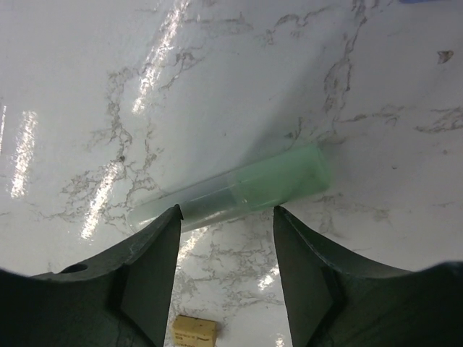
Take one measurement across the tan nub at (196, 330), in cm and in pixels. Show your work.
Physical size ≈ 3.5 cm
Edges: (171, 330), (218, 330)
Apparent size = 218 - 171 = 47 px
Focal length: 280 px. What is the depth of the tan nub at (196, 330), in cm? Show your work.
Distance = focal length · physical size / apparent size = 280 · 3.5 / 47 = 20.9 cm
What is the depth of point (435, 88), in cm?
11.5
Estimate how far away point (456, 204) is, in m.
0.14
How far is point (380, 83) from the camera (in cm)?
11.8
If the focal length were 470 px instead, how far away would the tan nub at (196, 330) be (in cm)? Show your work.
Distance = focal length · physical size / apparent size = 470 · 3.5 / 47 = 35.0 cm
